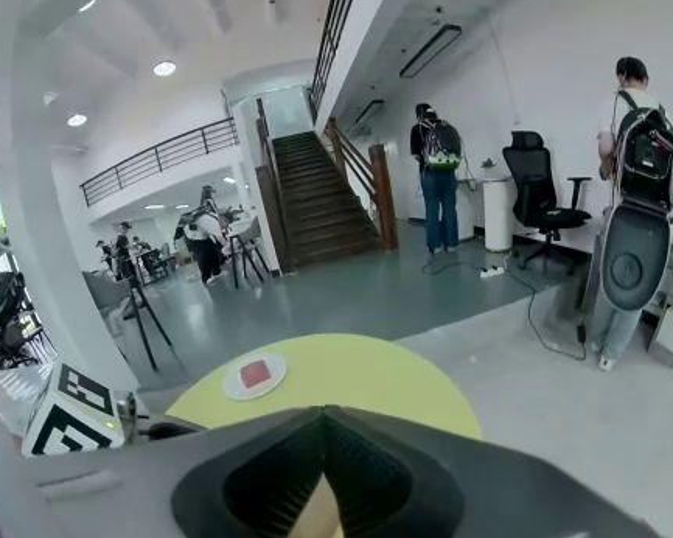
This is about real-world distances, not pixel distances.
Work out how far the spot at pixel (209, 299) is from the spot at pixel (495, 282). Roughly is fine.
approximately 111 inches
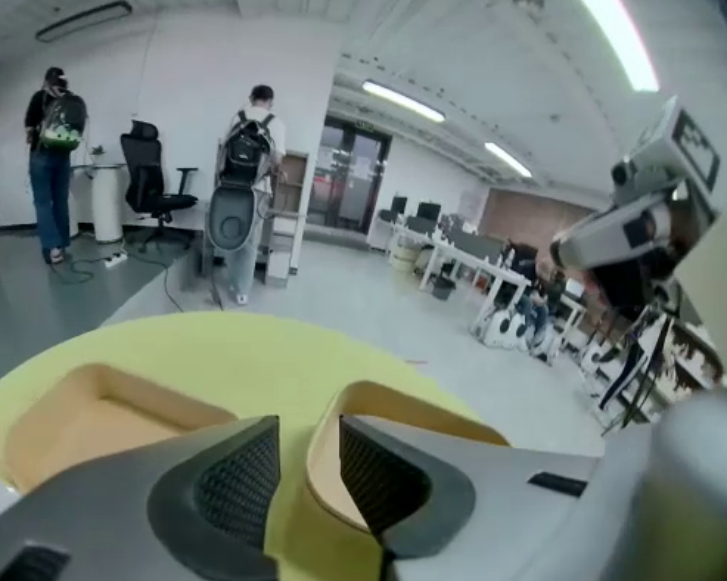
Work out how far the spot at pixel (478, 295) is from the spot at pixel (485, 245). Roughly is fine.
approximately 78 inches
